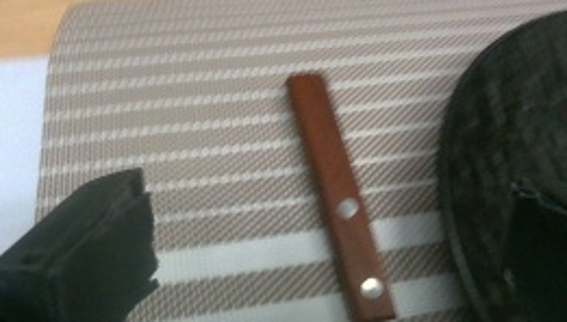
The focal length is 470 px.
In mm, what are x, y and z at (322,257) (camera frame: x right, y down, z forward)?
(13, 32, 152)

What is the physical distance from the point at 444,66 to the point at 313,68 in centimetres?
5.7

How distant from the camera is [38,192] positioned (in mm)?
162

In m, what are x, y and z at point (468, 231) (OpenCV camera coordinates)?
(0.053, 0.020, 0.135)

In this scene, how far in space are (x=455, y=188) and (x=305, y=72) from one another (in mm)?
74

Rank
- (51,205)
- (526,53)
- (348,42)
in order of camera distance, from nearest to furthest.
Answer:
(51,205) < (526,53) < (348,42)

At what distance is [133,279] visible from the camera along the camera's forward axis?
88 millimetres

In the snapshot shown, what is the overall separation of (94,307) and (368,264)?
0.288 feet

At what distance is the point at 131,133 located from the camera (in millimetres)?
178

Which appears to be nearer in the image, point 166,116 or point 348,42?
point 166,116

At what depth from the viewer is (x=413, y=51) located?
0.700ft

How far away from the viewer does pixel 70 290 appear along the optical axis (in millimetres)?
69

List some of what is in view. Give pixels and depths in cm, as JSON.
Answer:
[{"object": "striped mat", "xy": [181, 85], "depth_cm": 19.3}, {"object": "knife", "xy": [350, 240], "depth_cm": 14.6}]

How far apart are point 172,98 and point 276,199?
0.062m

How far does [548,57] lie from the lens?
183mm

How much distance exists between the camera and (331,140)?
0.547 feet

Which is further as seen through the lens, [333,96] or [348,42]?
[348,42]

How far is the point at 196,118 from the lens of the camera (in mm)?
184
